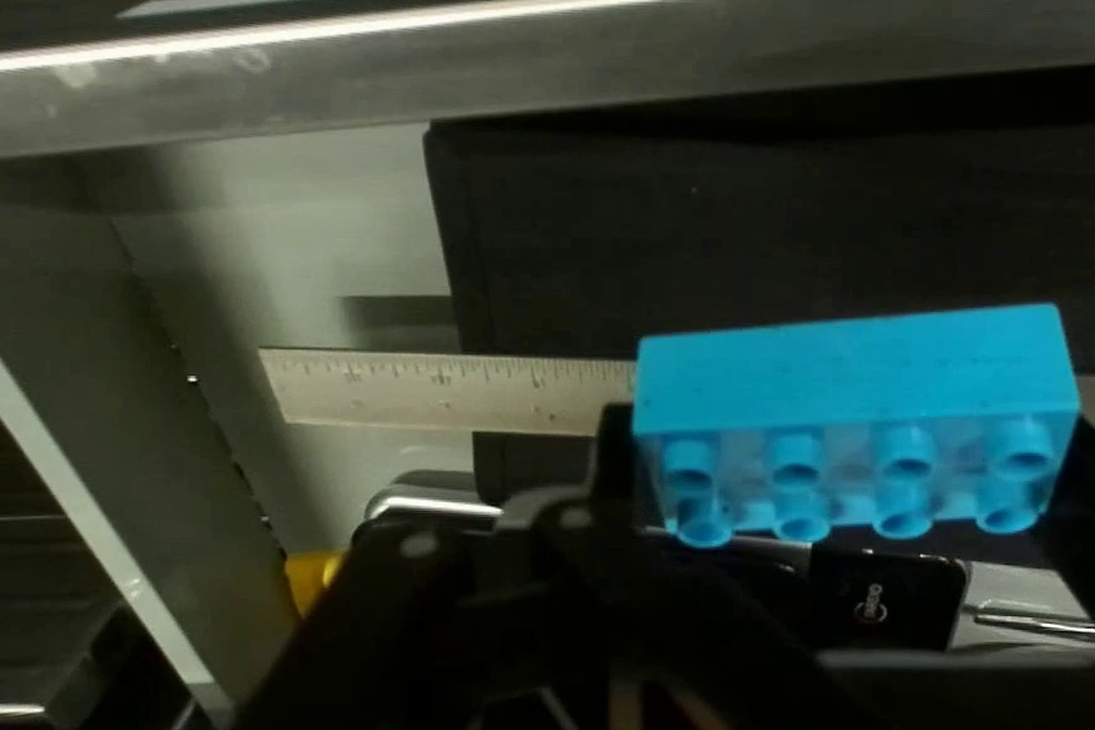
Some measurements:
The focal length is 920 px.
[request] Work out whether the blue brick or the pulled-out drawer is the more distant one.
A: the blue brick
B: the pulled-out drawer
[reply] B: the pulled-out drawer
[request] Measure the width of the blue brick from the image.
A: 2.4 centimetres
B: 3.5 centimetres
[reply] B: 3.5 centimetres
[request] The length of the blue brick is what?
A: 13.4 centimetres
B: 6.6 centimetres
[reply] B: 6.6 centimetres
